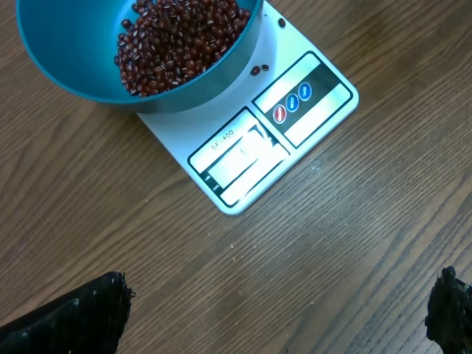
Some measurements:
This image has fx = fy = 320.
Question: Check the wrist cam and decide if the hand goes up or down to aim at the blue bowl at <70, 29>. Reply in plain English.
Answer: I'd say up.

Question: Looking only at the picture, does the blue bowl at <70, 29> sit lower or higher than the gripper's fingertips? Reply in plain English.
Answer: In the picture, the blue bowl at <70, 29> appears higher than the gripper's fingertips.

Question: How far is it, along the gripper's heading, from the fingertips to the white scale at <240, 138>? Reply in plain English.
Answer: 18.2 centimeters more.

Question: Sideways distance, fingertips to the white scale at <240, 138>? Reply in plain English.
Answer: 3.6 centimeters left or so.

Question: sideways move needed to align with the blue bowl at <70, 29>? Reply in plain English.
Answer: My estimate is 16.0 centimeters left.

